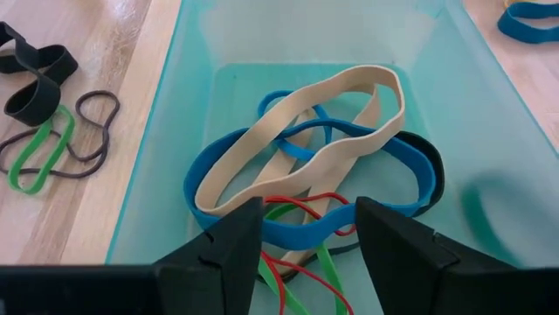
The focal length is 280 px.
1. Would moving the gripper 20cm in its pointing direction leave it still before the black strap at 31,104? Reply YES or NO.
NO.
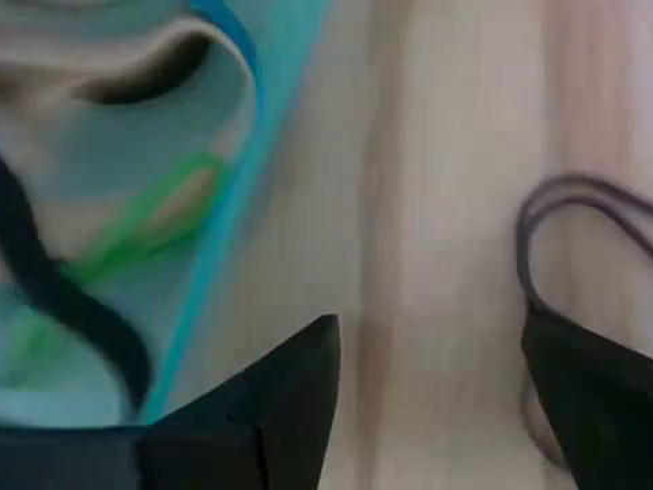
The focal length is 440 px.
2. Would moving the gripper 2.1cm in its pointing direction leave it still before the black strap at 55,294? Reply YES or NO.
NO.
